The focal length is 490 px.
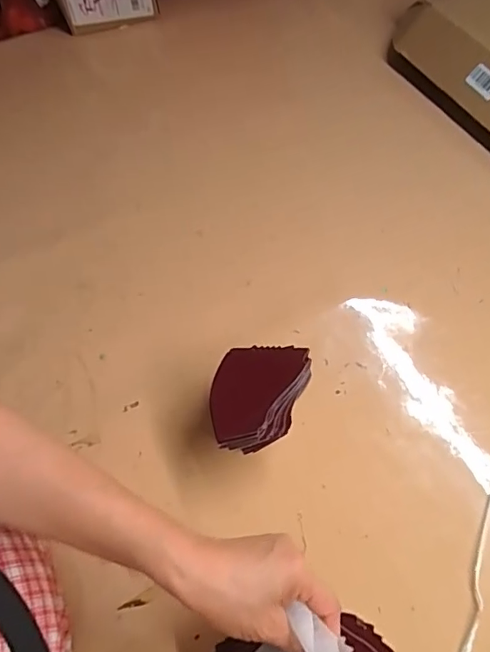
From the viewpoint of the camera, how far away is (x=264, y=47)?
0.814m

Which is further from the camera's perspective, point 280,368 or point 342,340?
point 342,340

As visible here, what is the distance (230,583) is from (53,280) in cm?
39.8

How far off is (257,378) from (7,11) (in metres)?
0.763

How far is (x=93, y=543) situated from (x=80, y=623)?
0.141 meters

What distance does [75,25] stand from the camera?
0.808m

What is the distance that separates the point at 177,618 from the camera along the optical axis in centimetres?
45.2

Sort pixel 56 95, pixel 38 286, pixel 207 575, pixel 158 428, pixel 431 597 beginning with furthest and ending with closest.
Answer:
pixel 56 95 > pixel 38 286 > pixel 158 428 > pixel 431 597 > pixel 207 575

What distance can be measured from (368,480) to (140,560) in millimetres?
231

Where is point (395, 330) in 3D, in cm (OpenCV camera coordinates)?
(17.9, 0.4, 54.9)

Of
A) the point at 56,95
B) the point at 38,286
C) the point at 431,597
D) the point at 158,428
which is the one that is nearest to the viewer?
the point at 431,597

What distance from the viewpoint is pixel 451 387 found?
518 mm

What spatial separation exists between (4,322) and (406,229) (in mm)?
489

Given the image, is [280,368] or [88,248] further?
[88,248]

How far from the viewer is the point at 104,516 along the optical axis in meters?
0.356

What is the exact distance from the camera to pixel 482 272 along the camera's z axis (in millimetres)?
569

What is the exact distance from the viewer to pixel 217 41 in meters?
0.817

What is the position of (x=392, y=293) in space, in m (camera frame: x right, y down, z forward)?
(0.182, -0.040, 0.567)

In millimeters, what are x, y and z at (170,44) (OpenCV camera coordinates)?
(-119, -475, 803)

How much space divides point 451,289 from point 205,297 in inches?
11.75

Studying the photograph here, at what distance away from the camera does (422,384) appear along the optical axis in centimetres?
52.2

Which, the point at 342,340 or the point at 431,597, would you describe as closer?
the point at 431,597

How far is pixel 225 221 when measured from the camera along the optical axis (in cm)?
62.3
